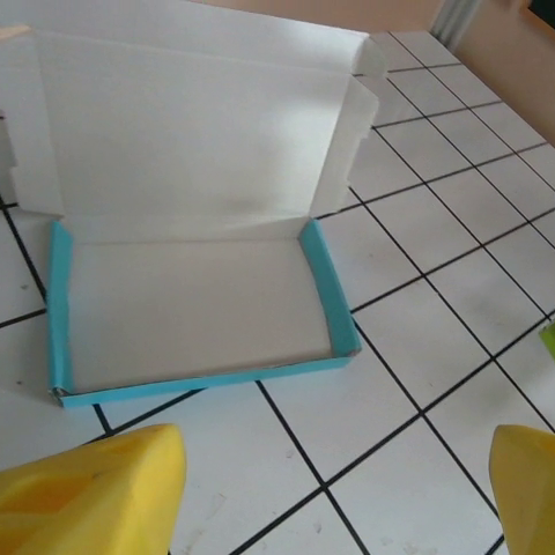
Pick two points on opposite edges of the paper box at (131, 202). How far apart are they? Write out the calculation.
Actual span ≈ 24.1 cm
Endpoints: (19, 202), (341, 202)
Span in pixels = 341 - 19 = 322 px
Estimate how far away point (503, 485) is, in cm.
8.7
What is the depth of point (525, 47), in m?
0.72
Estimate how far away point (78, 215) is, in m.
0.33
